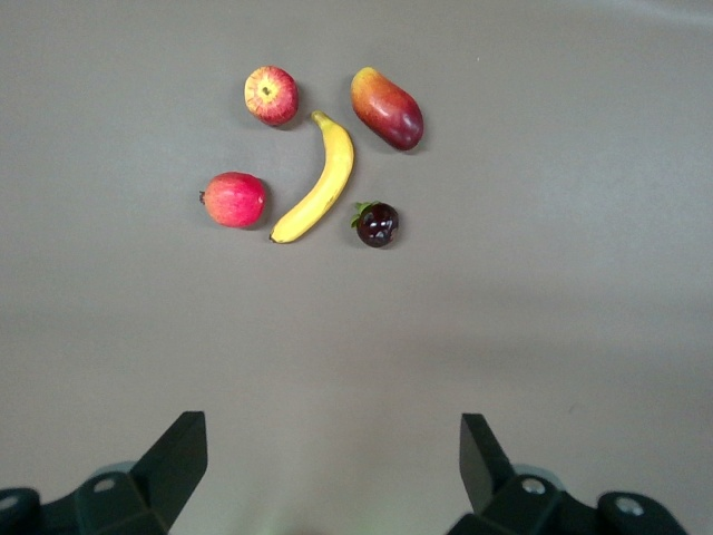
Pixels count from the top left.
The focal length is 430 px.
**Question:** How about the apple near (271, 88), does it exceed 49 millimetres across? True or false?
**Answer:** true

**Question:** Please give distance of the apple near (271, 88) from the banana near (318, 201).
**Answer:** About 154 millimetres, straight-line.

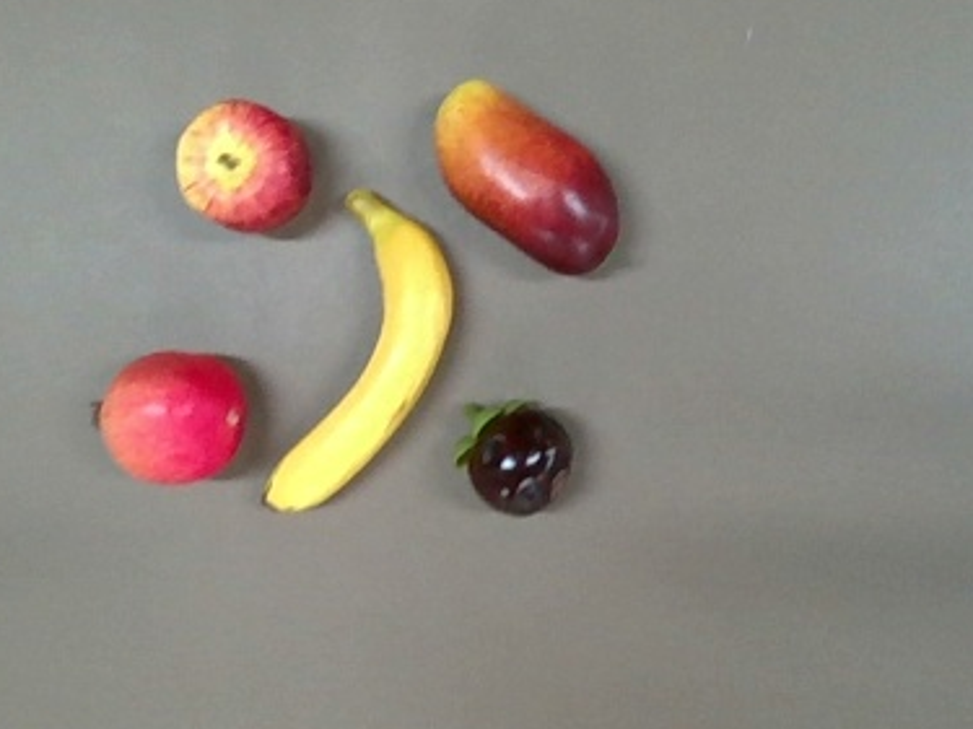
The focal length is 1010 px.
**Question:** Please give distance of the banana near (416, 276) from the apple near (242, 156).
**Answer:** About 111 millimetres, straight-line.

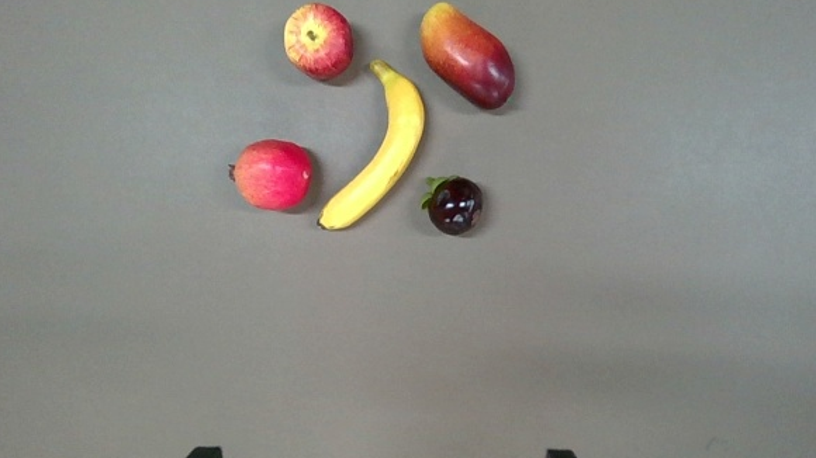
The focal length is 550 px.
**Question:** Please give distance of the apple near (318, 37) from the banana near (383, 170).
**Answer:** About 146 millimetres, straight-line.

